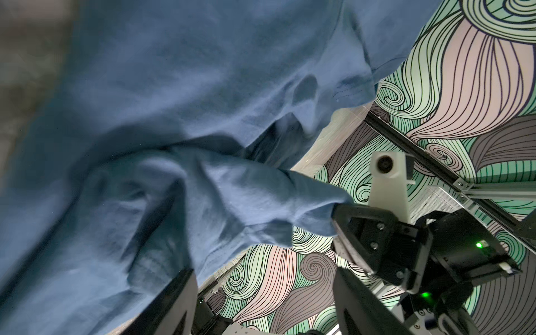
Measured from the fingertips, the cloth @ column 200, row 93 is 86 mm away.
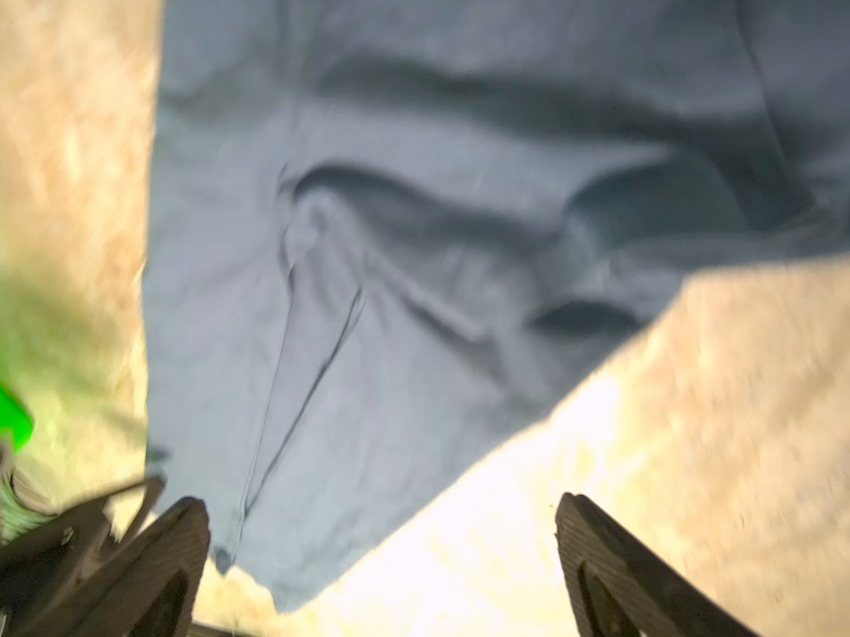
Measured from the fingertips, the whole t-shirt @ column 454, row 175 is 124 mm away.
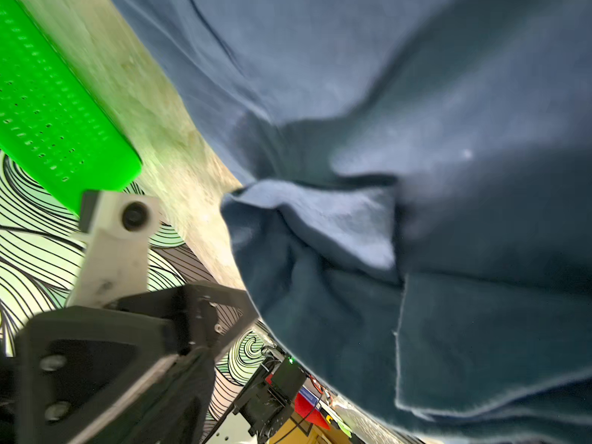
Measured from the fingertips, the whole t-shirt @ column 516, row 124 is 91 mm away.
